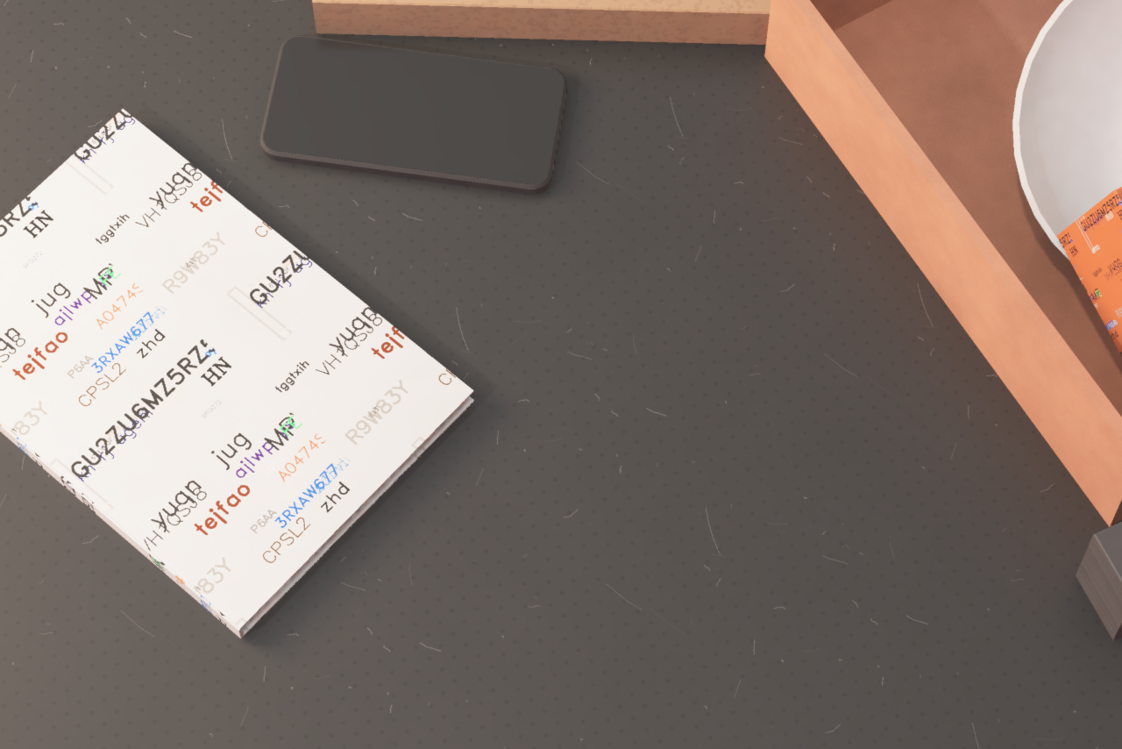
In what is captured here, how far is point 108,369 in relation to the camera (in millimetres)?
1398

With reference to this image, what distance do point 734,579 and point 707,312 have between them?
0.139m

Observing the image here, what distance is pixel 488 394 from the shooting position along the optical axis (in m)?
1.406

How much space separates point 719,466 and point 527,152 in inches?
7.47

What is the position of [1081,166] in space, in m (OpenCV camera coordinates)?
(0.249, -0.100, 1.404)

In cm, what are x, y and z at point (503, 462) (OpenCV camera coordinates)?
(-2.7, 4.2, 139.0)

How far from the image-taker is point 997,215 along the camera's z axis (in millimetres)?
1444

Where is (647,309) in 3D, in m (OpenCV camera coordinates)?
(0.042, -0.032, 1.425)

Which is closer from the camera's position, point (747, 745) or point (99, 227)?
point (747, 745)

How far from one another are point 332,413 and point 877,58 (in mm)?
335

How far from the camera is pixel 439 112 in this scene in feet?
4.800

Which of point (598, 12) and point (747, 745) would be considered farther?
point (598, 12)

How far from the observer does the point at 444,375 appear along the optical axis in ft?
4.582

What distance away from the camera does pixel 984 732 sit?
4.372ft

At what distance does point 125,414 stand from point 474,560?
0.180 meters

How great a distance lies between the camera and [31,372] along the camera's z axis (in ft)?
4.585

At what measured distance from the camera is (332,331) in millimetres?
1407

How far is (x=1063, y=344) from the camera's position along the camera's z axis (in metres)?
1.334

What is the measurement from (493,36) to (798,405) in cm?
25.3

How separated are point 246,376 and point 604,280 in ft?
0.592
